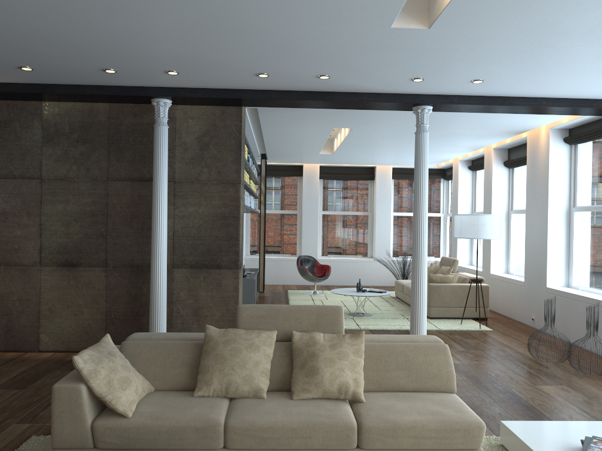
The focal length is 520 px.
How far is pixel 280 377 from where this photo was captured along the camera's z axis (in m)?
3.60

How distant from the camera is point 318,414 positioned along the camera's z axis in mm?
3183

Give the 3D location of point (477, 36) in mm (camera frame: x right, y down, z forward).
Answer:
(1338, -1440, 3961)

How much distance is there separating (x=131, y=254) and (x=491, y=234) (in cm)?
503

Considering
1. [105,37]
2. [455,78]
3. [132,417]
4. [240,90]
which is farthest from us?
[240,90]

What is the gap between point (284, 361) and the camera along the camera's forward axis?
3.65m

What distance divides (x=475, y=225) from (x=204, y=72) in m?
4.61

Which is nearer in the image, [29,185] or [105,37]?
[105,37]

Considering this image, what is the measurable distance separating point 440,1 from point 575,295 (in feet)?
16.2

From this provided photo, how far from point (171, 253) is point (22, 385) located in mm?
2013

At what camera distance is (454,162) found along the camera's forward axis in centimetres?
1178

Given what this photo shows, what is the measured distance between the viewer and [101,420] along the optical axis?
305cm

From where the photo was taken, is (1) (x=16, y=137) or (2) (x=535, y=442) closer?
(2) (x=535, y=442)

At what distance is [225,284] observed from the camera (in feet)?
20.0

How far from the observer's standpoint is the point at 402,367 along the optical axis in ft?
12.0

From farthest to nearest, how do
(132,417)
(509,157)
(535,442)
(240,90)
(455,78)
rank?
(509,157)
(240,90)
(455,78)
(535,442)
(132,417)

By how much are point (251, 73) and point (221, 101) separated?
0.85 metres

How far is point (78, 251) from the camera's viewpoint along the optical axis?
603 cm

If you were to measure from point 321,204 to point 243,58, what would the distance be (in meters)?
8.81

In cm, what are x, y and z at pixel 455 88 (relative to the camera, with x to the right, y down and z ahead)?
(162, -144, 548)

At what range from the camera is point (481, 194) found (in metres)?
11.2

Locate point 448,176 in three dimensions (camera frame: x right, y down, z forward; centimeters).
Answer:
(364, -121, 1284)
